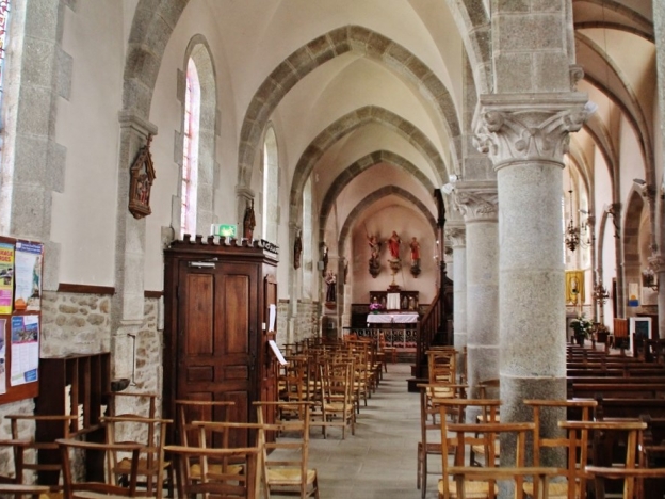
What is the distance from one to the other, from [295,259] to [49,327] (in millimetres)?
10621

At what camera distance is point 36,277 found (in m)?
5.30

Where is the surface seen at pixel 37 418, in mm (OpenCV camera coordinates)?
(-1948, 1116, 4311)

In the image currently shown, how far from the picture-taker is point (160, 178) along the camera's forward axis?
7969 millimetres

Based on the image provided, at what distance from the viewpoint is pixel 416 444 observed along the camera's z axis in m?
8.03

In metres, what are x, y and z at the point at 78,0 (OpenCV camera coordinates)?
(-2.35, -2.30, 6.03)

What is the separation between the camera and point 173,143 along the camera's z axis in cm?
842

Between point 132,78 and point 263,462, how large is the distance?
448 cm

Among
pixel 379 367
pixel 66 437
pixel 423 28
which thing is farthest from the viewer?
pixel 379 367

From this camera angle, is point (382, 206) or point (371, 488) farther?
point (382, 206)

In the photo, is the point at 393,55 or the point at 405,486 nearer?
the point at 405,486

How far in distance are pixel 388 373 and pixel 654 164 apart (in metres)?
7.97

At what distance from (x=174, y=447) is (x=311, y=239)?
16.0 metres

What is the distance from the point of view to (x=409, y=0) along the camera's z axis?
10.3 metres

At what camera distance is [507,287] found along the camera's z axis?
5092 millimetres

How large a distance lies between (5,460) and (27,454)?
0.79ft

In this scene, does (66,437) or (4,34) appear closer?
(66,437)

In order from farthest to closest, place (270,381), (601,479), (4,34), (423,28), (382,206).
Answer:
(382,206), (423,28), (270,381), (4,34), (601,479)

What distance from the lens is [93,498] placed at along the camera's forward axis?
2440 mm

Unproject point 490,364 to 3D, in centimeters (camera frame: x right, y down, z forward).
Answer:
(217, 157, 901)

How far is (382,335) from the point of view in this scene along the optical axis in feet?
70.0

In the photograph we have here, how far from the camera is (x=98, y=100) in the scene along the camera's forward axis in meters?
6.44

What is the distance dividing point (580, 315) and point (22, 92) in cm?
1963
